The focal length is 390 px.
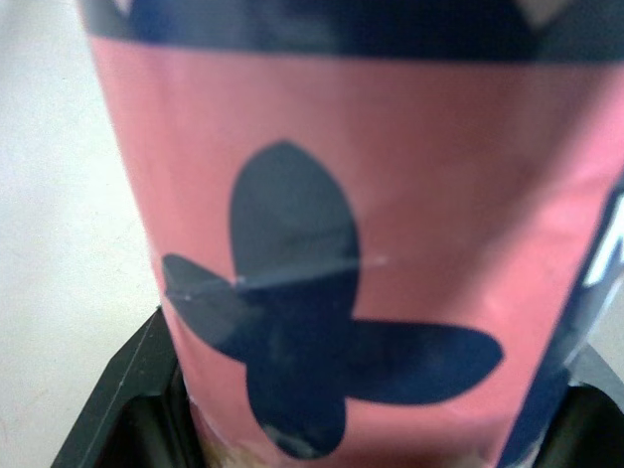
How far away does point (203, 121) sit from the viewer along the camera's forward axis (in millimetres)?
52

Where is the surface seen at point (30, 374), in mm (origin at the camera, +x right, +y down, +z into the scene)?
(-80, 40, 111)

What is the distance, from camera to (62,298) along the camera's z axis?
12.0 centimetres

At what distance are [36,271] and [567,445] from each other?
145 millimetres

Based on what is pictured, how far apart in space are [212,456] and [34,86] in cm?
15.8

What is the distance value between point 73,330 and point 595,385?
0.130m

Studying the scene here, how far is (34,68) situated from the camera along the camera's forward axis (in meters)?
0.157

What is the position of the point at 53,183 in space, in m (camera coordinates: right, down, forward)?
(-0.091, -0.018, 0.137)

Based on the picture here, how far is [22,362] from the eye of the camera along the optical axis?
112 millimetres

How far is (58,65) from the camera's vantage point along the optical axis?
0.159 meters

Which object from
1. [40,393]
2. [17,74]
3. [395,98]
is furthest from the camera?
[17,74]

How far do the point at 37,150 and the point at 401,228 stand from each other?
147mm

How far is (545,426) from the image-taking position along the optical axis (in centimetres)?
6.6

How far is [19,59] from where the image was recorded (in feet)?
0.518

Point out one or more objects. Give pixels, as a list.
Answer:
- tube (344, 246)

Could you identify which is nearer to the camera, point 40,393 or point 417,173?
point 417,173

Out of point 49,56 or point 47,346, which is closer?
point 47,346

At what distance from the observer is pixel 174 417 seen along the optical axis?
65 millimetres
